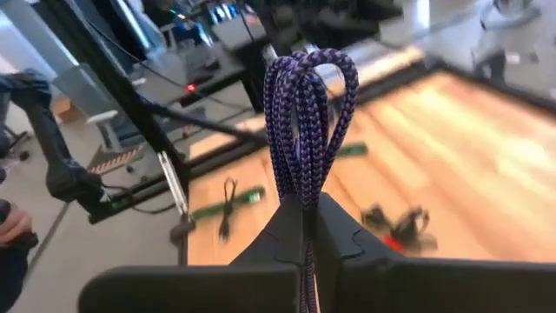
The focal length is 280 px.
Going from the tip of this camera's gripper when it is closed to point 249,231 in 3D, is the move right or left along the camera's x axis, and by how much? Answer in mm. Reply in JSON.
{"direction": "left", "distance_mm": 61}

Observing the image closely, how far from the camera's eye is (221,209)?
1.957ft

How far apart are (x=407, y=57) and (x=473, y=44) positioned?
87.54 inches

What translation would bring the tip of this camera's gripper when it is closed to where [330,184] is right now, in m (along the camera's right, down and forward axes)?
(0.098, 0.034, 0.451)

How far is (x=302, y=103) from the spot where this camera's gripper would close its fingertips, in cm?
4.1

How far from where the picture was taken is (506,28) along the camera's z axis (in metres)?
2.442

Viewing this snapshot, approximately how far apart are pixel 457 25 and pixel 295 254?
3553mm

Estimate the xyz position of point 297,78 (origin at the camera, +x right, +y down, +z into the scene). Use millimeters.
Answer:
(7, -25, 87)

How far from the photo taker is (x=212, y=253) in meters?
0.532

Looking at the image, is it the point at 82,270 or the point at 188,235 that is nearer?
the point at 188,235

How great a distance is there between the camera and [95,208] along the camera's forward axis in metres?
0.730

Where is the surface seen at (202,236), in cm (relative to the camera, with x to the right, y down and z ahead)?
(-14.9, 16.0, 57.4)

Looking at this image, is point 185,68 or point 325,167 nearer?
point 325,167

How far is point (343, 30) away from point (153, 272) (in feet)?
1.154

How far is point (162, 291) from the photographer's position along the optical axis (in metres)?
0.035

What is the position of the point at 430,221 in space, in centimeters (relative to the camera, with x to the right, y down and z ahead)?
(23.7, 9.7, 42.9)

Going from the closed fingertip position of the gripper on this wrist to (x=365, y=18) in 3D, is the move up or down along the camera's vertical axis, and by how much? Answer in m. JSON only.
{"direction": "up", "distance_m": 0.198}

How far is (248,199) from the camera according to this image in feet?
1.969

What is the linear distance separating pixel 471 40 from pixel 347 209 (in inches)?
110.62

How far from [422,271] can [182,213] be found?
26.09 inches

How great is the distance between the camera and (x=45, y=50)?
4.328 meters

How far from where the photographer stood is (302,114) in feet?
0.299

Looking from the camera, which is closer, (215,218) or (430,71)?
(215,218)

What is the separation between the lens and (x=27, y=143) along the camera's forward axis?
4.677 metres

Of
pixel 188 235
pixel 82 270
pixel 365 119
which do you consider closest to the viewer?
pixel 188 235

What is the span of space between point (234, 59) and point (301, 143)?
1195 millimetres

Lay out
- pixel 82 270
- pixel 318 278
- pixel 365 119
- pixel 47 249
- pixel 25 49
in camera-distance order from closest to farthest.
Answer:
1. pixel 318 278
2. pixel 365 119
3. pixel 82 270
4. pixel 47 249
5. pixel 25 49
